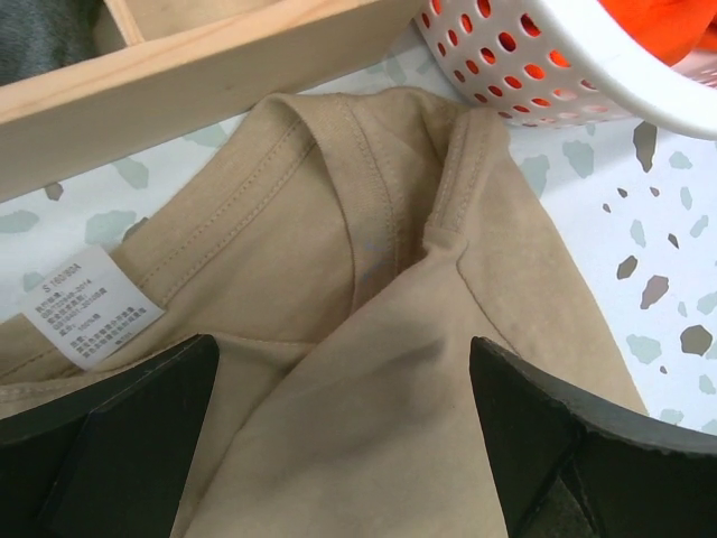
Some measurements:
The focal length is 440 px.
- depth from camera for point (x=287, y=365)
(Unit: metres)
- 0.155m.
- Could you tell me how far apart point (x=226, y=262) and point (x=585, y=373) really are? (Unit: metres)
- 0.148m or so.
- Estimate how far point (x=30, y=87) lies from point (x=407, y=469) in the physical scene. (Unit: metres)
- Close to 0.155m.
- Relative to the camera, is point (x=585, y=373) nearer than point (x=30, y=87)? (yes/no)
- No.
